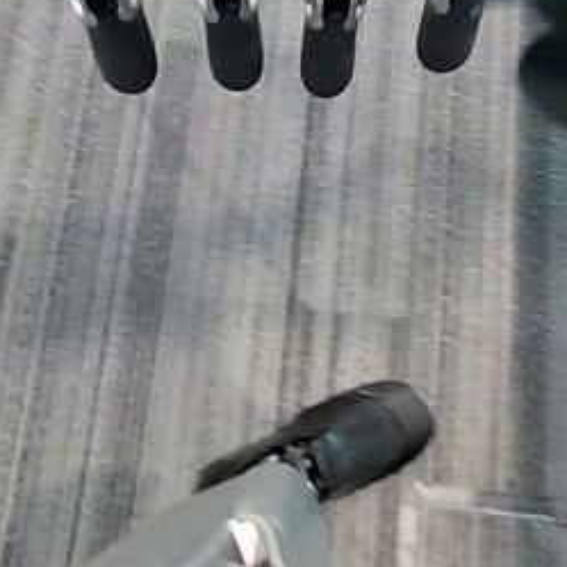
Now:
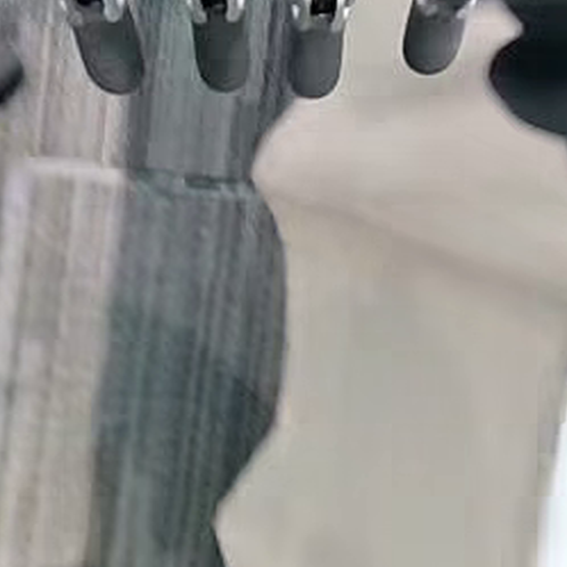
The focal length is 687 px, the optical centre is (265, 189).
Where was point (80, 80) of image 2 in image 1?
[469, 400]
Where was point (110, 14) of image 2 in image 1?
on the gripper
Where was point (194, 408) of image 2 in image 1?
out of view
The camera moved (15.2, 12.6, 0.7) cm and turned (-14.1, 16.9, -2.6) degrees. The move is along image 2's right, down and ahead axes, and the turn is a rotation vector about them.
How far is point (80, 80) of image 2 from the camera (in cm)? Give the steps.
In image 1: (469, 400)
Lens distortion: small
Corrected for the turn = (469, 400) rotated by (14.1, -16.9, 2.6) degrees = (251, 223)
Disparity in x = 251 - 80 = 171 px
Pixels from centre = 251 - 265 = -14 px
Depth = (focal length × move right - pixels from centre × move ahead) / disparity = (687 × 15.2 - (-14) × 0.7) / 171 = (10442.4 - (-9.8)) / 171 = 10452.2 / 171 = 61.1 cm
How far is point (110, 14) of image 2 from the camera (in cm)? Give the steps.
In image 1: it moves with the camera, so can't triangulate
Estimated depth ≈ 14.2 cm
